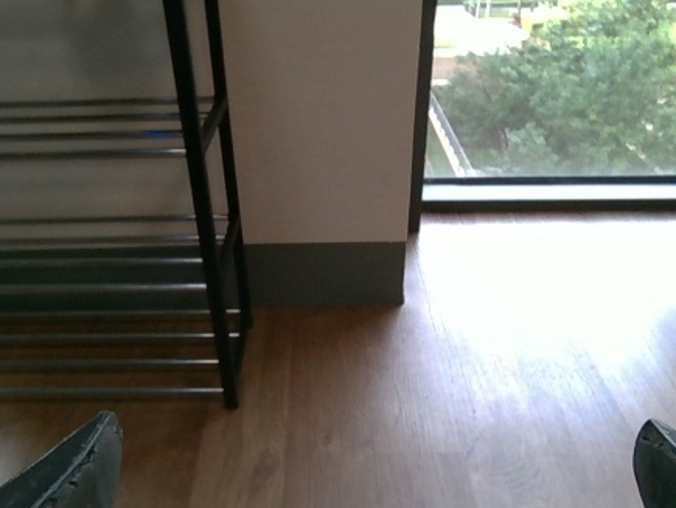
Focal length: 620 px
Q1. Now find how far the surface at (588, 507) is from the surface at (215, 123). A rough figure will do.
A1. Approximately 24 in.

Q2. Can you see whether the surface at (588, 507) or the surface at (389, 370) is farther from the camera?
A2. The surface at (389, 370).

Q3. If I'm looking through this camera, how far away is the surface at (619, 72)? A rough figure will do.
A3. Approximately 48 in.

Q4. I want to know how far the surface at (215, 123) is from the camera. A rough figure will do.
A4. Approximately 28 in.

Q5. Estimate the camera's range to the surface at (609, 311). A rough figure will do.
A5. Approximately 39 in.

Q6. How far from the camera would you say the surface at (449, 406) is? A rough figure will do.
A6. Approximately 32 in.

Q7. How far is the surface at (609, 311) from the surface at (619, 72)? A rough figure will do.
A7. Approximately 20 in.

